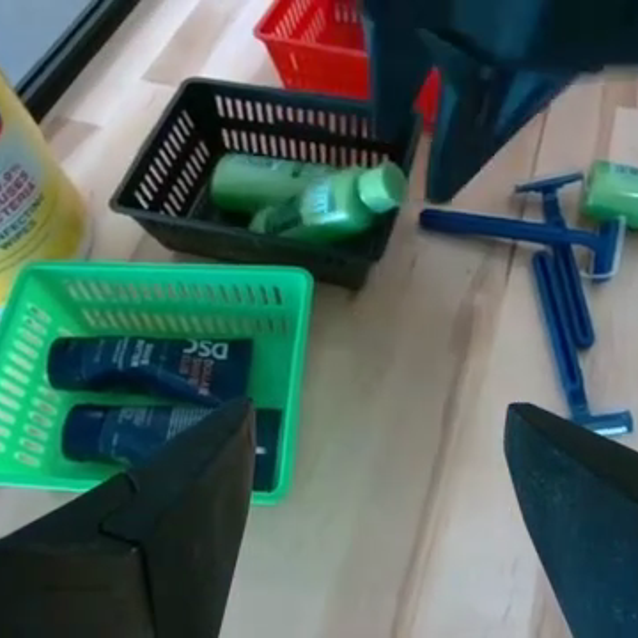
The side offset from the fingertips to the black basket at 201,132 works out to 10 centimeters to the left.
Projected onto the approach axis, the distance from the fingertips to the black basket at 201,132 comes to 30 centimeters.
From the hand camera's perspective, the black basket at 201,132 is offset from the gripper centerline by 5 centimeters up.
